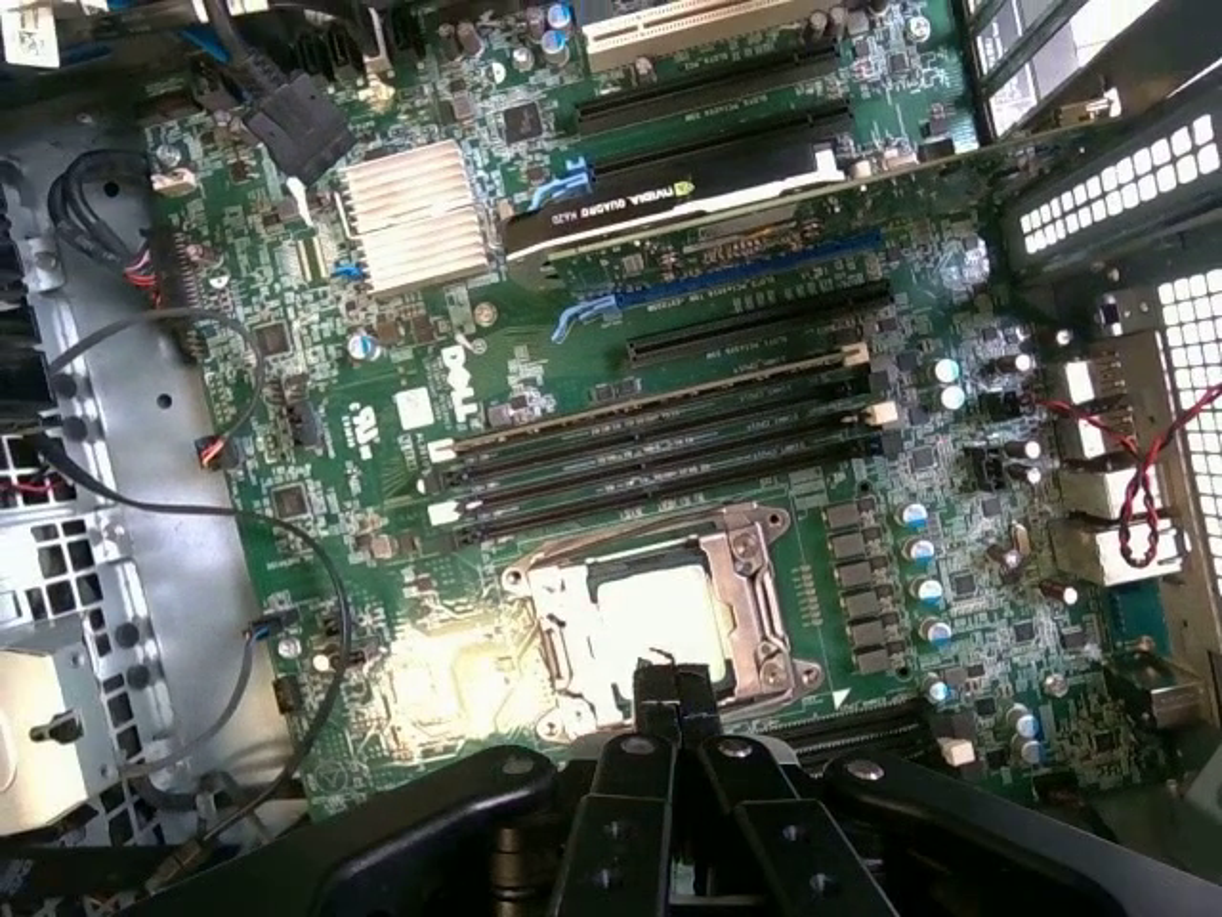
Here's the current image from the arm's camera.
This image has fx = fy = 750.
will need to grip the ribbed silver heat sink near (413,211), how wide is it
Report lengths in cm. 4.2
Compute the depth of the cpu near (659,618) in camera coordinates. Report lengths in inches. 10.3
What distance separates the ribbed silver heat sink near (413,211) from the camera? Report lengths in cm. 25.5
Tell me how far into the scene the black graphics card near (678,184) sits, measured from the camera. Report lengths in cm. 19.1
